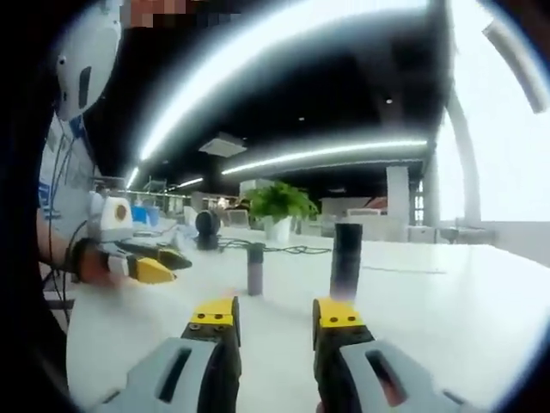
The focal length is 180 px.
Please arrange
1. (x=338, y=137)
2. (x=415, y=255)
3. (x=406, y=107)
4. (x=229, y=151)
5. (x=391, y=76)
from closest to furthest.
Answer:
(x=415, y=255), (x=391, y=76), (x=406, y=107), (x=338, y=137), (x=229, y=151)

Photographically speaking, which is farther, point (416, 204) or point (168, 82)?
point (416, 204)

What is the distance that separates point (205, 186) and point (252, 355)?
5.590 meters

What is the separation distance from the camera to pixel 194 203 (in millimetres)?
4935

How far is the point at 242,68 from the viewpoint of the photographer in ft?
5.615

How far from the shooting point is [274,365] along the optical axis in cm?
10.9

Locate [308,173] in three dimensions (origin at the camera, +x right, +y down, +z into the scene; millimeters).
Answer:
(696, -1140, 5220)

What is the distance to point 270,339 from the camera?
0.488 feet

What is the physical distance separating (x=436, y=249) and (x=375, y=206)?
464.9cm

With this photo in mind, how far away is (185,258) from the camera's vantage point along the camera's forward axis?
0.722ft

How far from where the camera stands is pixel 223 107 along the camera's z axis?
251.1 centimetres

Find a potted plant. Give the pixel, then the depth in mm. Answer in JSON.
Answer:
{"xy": [279, 205], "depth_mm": 896}

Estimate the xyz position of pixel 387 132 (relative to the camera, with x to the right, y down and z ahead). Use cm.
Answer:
(200.2, -156.4, 288.8)

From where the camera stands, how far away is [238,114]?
273.8 centimetres

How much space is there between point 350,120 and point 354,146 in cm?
88.3

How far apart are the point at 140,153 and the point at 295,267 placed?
5200 mm

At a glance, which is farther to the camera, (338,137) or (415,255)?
(338,137)

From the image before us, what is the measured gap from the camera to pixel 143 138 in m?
2.913
